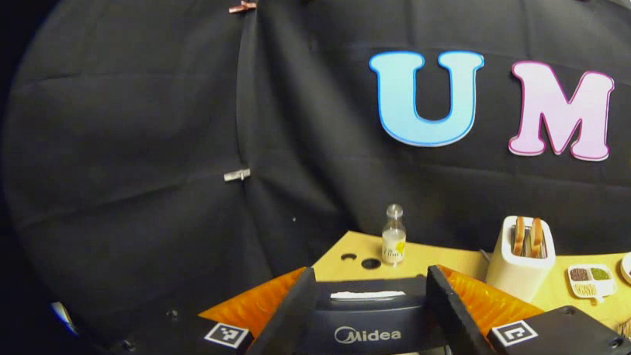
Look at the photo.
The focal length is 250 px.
The spot at column 241, row 260 — depth in meters? 0.950
Let me know the depth of the spot at column 484, row 67. I need it in meters. 0.487
For this image, determine the depth of the spot at column 505, row 109. I need it in meters. 0.490
I'd like the distance from the camera to the spot at column 482, row 168. I need it in meters. 0.560
Estimate the camera's range to the spot at column 166, row 107. I need it in meters. 0.640
dist the spot at column 166, row 107 to the spot at column 505, row 109 in meters? 0.980
